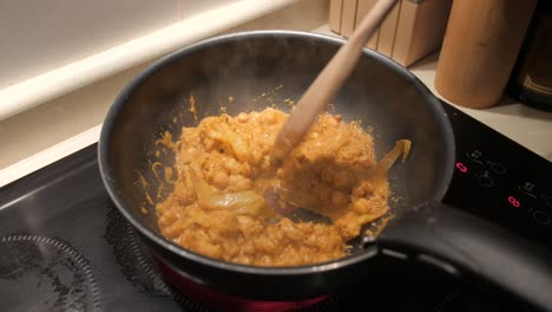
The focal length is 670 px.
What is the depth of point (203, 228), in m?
0.519
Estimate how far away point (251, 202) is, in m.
0.549
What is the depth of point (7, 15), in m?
0.530
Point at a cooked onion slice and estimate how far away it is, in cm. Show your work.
Location: (231, 200)
Edges: (194, 187), (278, 216)
Span in pixels = √((278 - 194)² + (216 - 187)²) = 89 px
True span ≈ 7.4 cm
Depth = focal length × true span / span in pixels = 670 × 7.4 / 89 = 55.7 cm
